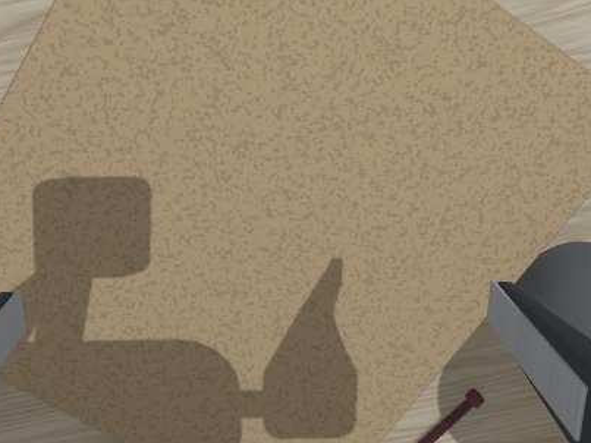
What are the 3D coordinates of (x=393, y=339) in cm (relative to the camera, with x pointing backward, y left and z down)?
(-25.0, -3.9, 4.6)

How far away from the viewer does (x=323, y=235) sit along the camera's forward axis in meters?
0.234

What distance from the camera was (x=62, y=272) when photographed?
23.5cm

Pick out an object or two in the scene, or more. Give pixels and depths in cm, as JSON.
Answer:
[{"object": "bolt", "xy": [450, 420], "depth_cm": 29.5}, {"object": "box", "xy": [260, 175], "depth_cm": 22.4}]

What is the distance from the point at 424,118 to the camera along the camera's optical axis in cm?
21.9

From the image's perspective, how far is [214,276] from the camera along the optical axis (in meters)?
0.238

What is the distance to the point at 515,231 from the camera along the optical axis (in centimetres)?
23.6

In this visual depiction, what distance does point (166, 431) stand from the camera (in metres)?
0.262

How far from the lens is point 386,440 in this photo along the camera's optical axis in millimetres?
305

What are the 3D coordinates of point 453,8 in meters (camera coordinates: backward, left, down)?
(-0.207, -0.053, -0.071)

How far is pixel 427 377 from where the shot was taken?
257 millimetres
